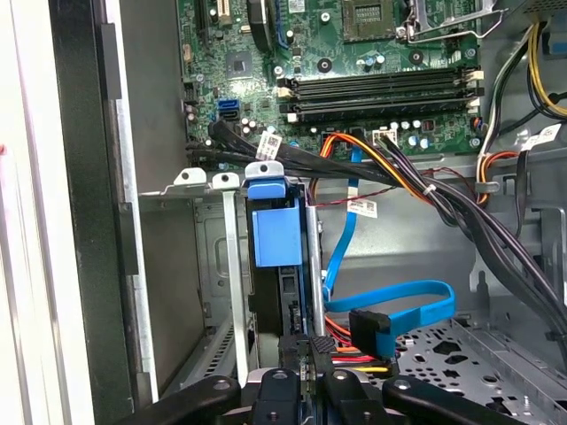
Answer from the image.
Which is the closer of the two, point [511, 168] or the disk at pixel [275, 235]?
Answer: The disk at pixel [275, 235].
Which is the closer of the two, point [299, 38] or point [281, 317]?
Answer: Point [281, 317].
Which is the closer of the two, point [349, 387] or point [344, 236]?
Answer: Point [349, 387].
